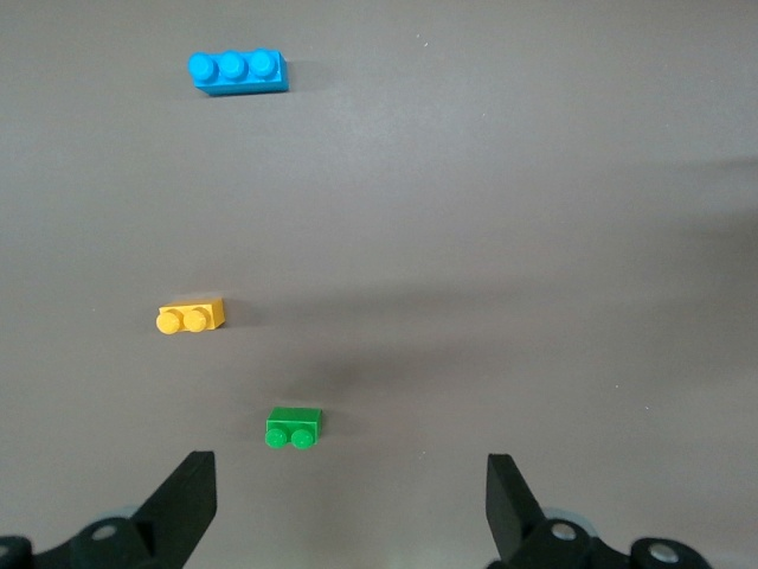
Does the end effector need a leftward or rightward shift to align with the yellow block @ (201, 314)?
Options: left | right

left

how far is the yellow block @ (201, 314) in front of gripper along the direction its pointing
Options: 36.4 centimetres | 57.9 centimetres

36.4 centimetres

